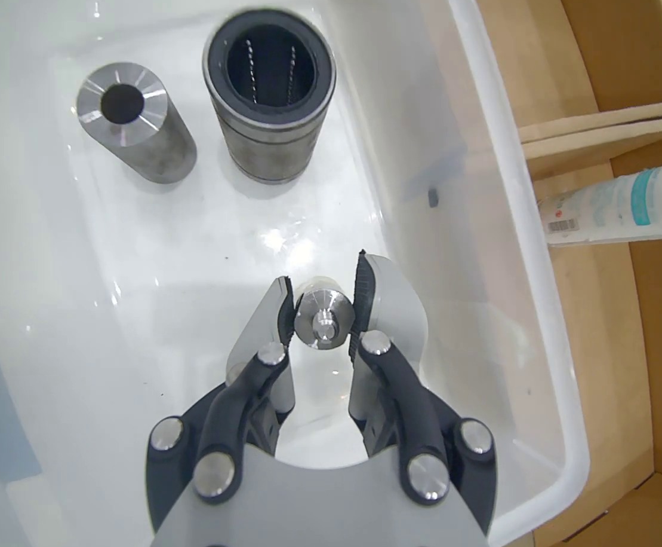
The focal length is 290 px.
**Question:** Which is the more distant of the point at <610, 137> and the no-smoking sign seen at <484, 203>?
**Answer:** No no-smoking sign in view, so I can't say.

**Question:** Find the bin. Give the pixel, then the depth in cm.
**Answer:** <535, 308>, 10.1 cm

**Question:** How far into the scene is the point at <183, 32>, counting from the camera?
**Answer:** Depth: 16.9 cm.

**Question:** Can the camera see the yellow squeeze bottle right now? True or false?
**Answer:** false

**Question:** Report the depth value at the point at <444, 109>.
**Answer:** About 11.5 cm from the camera.

**Question:** Locate a plain steel bushing and estimate the distance from the camera (cm).
**Answer:** <135, 131>, 11.9 cm

